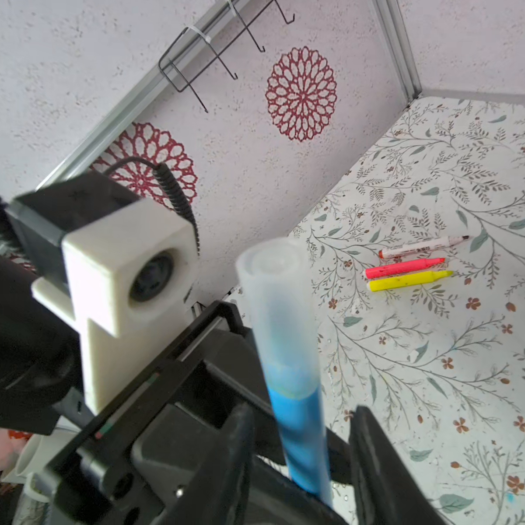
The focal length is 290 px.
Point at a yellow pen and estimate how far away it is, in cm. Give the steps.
Position in the image: (422, 278)
Endpoints: (368, 287), (453, 272)
Size in pixels = √((453 − 368)² + (287 − 272)²) = 86 px
Actual size ≈ 12.0 cm
Depth = focal length × actual size / size in pixels = 290 × 12.0 / 86 = 40.5 cm
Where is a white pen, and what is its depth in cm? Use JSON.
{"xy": [448, 241], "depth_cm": 42.4}
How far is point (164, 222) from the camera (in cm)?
9.4
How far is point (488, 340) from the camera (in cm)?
34.1
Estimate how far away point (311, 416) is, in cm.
8.2
